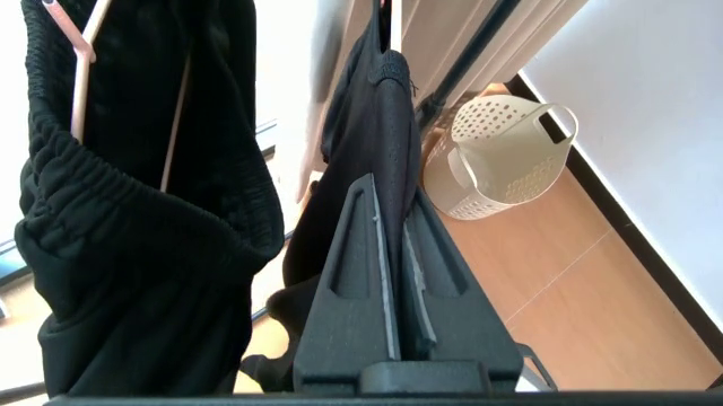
The spot at 678,345: how much farther than the spot at 682,61?
(A) 0.17 metres (B) 0.31 metres
=> B
The spot at 452,45: how much farther than the spot at 128,362?
(A) 0.34 metres (B) 0.72 metres
=> B
The spot at 292,126: how much farther than the spot at 110,179?
(A) 0.67 metres (B) 0.35 metres (C) 2.43 metres (D) 1.28 metres
=> A
Find the depth of the spot at 185,227.
(A) 0.29 metres (B) 0.46 metres (C) 0.18 metres (D) 0.11 metres
=> C
